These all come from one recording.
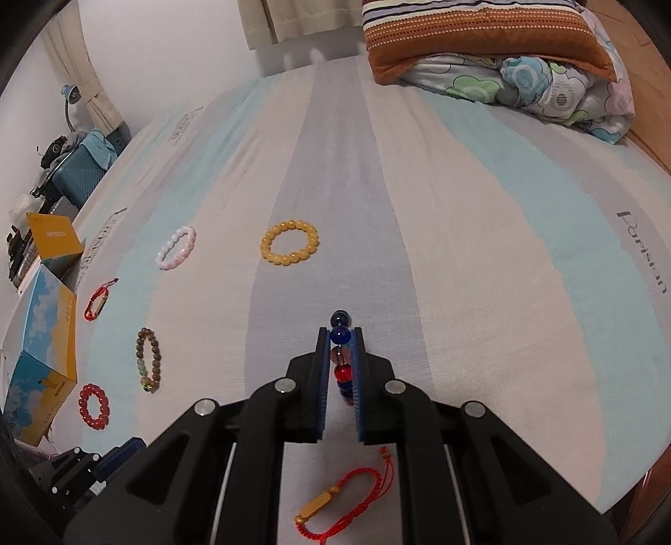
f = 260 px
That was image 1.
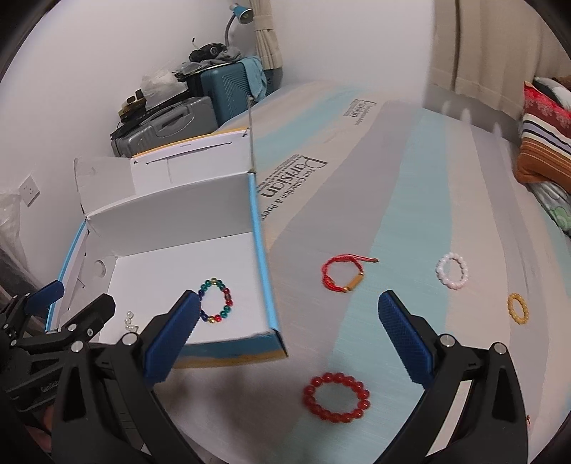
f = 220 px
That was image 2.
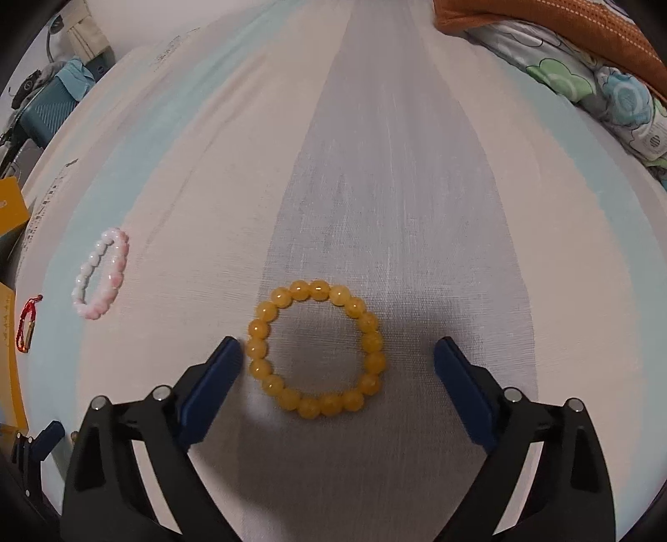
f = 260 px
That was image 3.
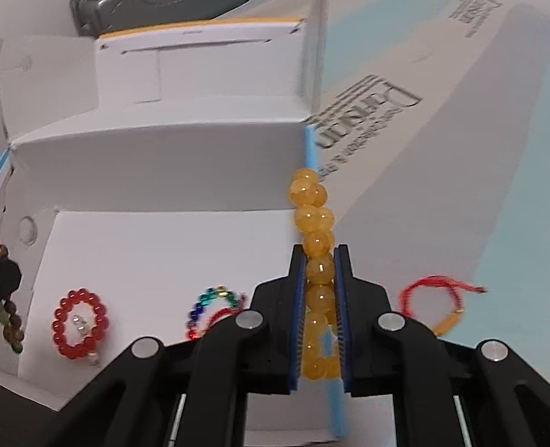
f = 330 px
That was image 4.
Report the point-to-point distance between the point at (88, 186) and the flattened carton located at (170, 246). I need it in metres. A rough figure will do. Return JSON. {"answer_m": 0.12}
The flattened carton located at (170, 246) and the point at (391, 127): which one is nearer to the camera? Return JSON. {"answer": "flattened carton located at (170, 246)"}
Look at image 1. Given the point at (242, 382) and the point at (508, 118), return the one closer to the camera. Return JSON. {"answer": "point at (242, 382)"}
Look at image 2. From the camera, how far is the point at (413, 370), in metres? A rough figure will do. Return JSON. {"answer_m": 0.07}
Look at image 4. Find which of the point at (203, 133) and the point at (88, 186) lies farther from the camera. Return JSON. {"answer": "point at (88, 186)"}
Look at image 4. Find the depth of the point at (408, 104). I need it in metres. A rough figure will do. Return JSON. {"answer_m": 0.45}
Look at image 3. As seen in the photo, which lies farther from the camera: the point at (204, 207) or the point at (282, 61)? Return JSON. {"answer": "point at (282, 61)"}
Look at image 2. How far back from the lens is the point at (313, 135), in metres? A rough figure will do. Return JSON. {"answer_m": 0.66}
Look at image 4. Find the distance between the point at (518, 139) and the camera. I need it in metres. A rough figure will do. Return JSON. {"answer_m": 0.39}
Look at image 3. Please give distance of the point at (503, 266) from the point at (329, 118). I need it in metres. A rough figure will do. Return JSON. {"answer_m": 0.17}
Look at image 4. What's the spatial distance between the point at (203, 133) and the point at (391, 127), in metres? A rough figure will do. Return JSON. {"answer_m": 0.27}
